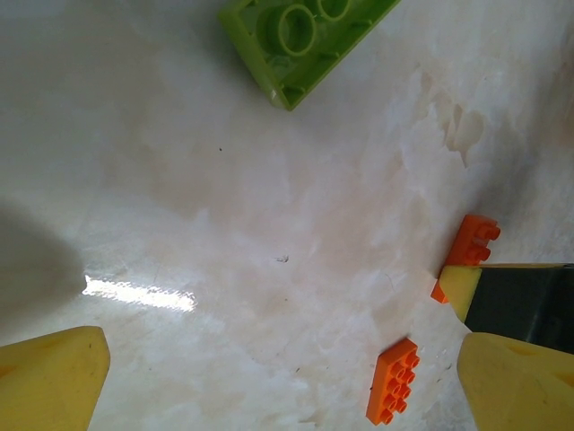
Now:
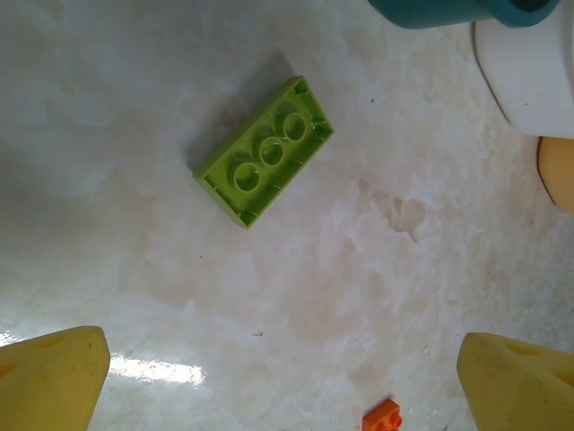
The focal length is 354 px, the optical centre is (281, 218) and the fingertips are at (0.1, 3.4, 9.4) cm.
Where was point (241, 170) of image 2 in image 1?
[290, 15]
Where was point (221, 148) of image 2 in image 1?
out of view
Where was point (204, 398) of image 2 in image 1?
[213, 332]
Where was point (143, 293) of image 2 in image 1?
[138, 191]
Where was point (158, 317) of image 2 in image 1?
[159, 228]
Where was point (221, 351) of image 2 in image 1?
[237, 277]
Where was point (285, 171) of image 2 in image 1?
[345, 35]
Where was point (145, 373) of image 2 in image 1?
[142, 300]
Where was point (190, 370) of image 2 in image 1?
[199, 298]
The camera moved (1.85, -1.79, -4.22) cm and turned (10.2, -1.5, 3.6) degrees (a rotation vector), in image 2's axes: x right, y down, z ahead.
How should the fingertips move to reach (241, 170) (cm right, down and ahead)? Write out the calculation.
In image 1: (290, 15)
Lens distortion: small
Without the rotation = (290, 15) rotated by (-10.2, 1.5, -3.6) degrees = (288, 91)
Disparity in y = 91 - 170 = -79 px
Pixels from centre = 91 - 218 = -127 px
Depth = (focal length * move down - pixels from centre * move ahead) / disparity = (354 * (-1.79) - (-127) * (-4.22)) / (-79) = (-633.66 - 535.94) / (-79) = -1169.6 / (-79) = 14.8 cm
Right of the camera = (x - centre x) * depth / focal length = (241 - 281) * 14.8 / 354 = -1.7 cm
Down from the camera = (y - centre y) * depth / focal length = (170 - 218) * 14.8 / 354 = -2.0 cm
Offset = (right, down, depth) - fingertips = (-1.7, -2.0, 14.8) - (0.1, 3.4, 9.4) = (-1.8, -5.4, 5.4) cm
If I closed now, would that point be between the fingertips? no
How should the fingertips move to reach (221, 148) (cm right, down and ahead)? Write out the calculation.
In image 1: out of view, so can't triangulate
Depth by eye: about 14.3 cm
Right of the camera = (x - centre x) * depth / focal length = (221 - 281) * 14.3 / 354 = -2.4 cm
Down from the camera = (y - centre y) * depth / focal length = (148 - 218) * 14.3 / 354 = -2.8 cm
Offset = (right, down, depth) - fingertips = (-2.4, -2.8, 14.3) - (0.1, 3.4, 9.4) = (-2.5, -6.2, 4.9) cm
If I closed now, would that point be between the fingertips? no
